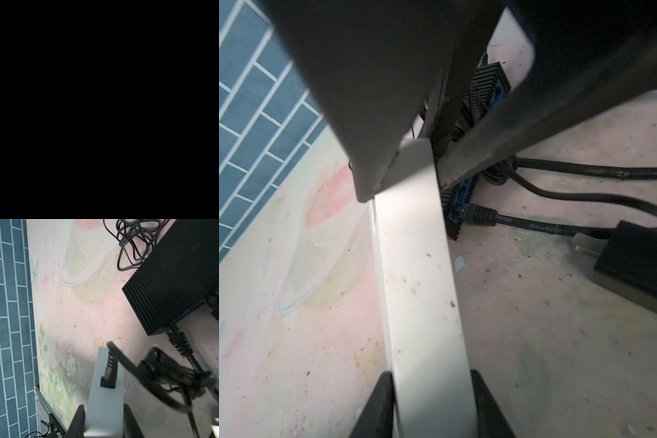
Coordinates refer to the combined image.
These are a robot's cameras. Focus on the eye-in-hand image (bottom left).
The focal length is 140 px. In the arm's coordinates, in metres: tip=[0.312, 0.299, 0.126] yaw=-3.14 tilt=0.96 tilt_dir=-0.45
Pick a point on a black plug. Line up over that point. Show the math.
Black plug: at (108, 373)
Going straight down, the gripper lands at: (175, 372)
Gap right in the picture ≈ 0.006 m (as if seen from straight overhead; perspective puts the point's pixel left of the landing spot)
Gap up in the picture ≈ 0.026 m
Picture right, in the arm's axes = (cos(yaw), sin(yaw)) = (cos(-3.14), sin(-3.14)) = (-1.000, -0.002)
Picture up, in the arm's axes = (-sin(yaw), cos(yaw)) = (0.002, -1.000)
Move = gap right × picture right + gap up × picture up = 0.006 × (-1.000, -0.002) + 0.026 × (0.002, -1.000) = (-0.006, -0.026) m
New position = tip + move = (0.312, 0.299) + (-0.006, -0.026) = (0.306, 0.273) m
Length of the move = √((-0.006)² + (-0.026)²) = 0.027 m
Lined up already (within 0.02 m)? 0.027 ≥ 0.02, so no
